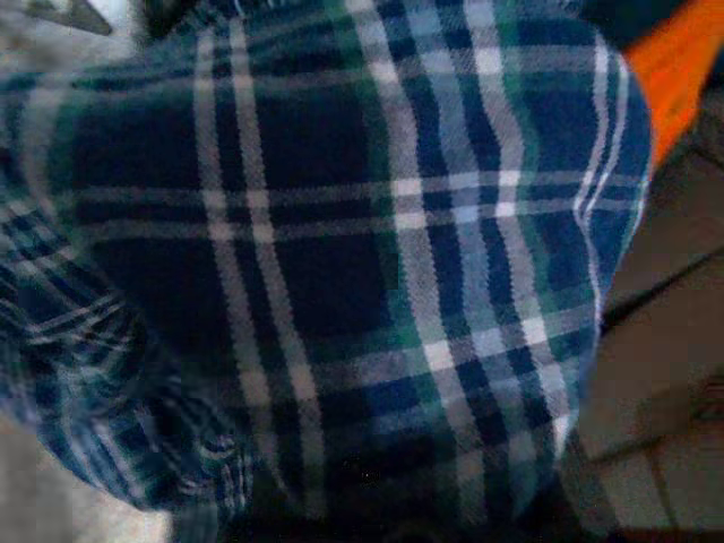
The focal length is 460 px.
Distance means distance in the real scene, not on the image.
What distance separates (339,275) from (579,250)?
0.04 metres

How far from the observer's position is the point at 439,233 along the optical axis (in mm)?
63

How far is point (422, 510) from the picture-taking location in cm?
6.1

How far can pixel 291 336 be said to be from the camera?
2.41 inches

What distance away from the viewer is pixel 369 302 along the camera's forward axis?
0.202ft

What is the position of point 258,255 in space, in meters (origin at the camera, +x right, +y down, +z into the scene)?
(-0.014, -0.001, 0.062)

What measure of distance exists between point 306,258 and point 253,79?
26 millimetres

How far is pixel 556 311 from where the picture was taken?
6.7cm

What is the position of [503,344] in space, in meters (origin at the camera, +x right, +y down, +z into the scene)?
(0.020, 0.011, 0.065)

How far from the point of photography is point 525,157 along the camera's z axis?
66 millimetres

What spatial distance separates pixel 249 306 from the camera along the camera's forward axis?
6.2 cm

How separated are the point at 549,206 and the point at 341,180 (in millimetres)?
31

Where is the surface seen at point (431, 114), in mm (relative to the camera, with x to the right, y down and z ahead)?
(9, -20, 62)

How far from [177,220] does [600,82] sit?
65 mm

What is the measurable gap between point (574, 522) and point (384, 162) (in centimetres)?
5.5

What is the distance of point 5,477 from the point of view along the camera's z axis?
1.788 ft

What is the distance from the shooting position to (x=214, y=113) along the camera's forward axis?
6.2 centimetres
